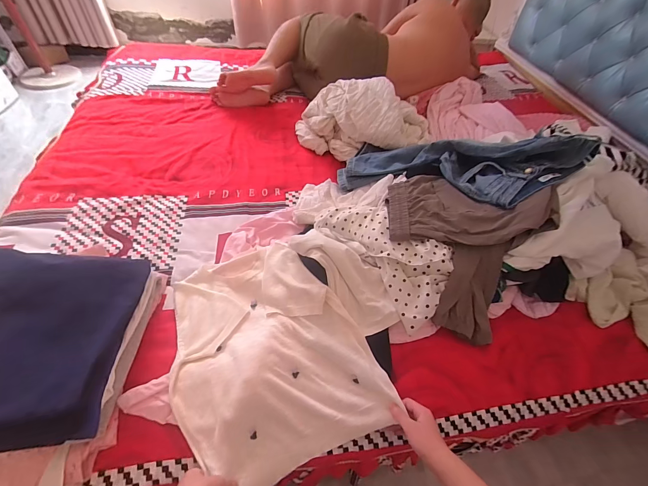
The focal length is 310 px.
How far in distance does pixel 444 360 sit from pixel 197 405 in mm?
514

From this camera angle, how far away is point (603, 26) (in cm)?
131.7

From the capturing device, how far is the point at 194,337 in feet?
2.22

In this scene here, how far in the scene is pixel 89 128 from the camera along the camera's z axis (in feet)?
3.79

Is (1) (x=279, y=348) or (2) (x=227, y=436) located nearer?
(2) (x=227, y=436)

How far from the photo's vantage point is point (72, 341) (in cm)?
54.4

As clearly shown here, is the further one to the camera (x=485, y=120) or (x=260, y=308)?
(x=485, y=120)

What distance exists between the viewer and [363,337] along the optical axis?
67.1cm

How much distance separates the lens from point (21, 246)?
80.3cm

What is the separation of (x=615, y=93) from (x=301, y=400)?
1.74m

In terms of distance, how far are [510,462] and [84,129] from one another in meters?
1.80

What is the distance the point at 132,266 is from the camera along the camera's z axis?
0.68 metres

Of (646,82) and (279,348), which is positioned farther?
(646,82)

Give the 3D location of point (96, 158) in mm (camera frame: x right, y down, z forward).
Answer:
(-733, -275, 1032)

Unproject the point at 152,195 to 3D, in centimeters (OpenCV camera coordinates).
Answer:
(-51.9, -14.5, 96.4)

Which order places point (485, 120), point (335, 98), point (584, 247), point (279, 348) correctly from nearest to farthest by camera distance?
point (279, 348) → point (584, 247) → point (335, 98) → point (485, 120)

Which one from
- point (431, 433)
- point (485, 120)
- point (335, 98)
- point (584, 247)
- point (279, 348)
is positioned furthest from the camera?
point (485, 120)

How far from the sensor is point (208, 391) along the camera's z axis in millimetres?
604

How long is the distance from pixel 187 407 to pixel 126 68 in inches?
61.46

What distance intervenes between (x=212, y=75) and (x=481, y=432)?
68.51 inches

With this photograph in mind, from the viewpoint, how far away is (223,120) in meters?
1.25

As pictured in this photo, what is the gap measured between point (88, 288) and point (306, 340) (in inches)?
17.31

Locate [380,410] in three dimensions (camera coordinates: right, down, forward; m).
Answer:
(0.112, 0.331, 0.612)
